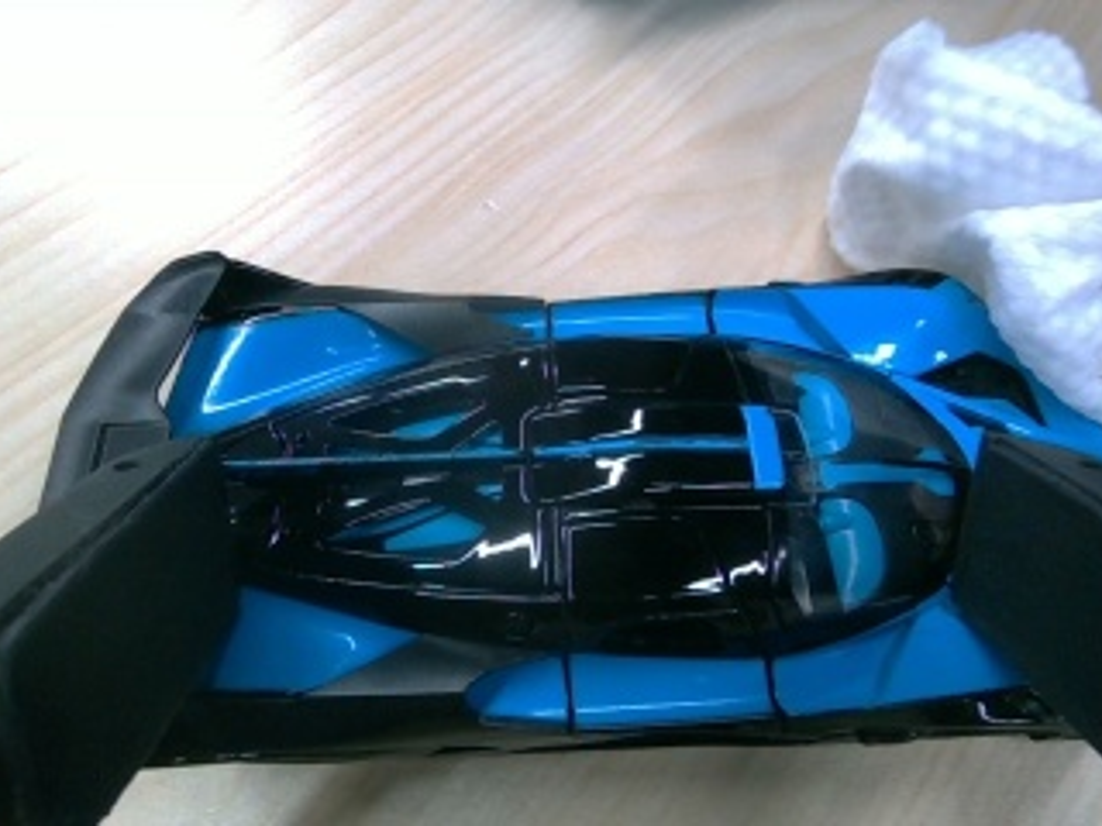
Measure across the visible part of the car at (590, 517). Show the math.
Real size ≈ 5.7 cm
Endpoints: (586, 302), (596, 746)
Size in pixels = √((596 - 586)² + (746 - 302)²) = 444 px
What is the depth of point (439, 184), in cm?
16.2
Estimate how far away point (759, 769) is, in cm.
10.9
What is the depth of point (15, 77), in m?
0.180
